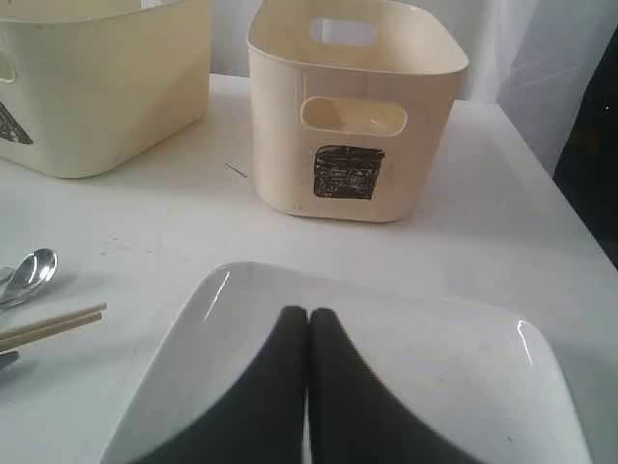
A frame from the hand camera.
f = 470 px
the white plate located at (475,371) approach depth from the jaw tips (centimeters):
16
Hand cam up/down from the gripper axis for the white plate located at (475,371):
down
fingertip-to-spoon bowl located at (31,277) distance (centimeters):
31
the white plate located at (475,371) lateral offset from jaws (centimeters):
right by 11
